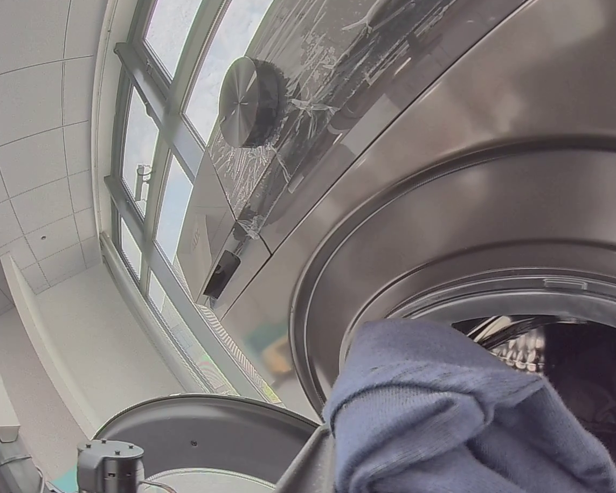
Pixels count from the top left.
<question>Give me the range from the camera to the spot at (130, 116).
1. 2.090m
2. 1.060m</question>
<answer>1. 2.090m</answer>
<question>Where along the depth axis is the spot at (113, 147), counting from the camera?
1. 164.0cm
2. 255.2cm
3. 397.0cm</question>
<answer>2. 255.2cm</answer>
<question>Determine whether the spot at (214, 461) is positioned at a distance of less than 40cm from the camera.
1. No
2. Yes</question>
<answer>2. Yes</answer>
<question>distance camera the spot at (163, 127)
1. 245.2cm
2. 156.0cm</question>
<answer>2. 156.0cm</answer>
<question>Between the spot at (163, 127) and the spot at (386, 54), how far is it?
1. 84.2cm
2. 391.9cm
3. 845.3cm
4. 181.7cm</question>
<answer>4. 181.7cm</answer>
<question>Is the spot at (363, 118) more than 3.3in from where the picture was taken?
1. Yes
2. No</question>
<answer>1. Yes</answer>
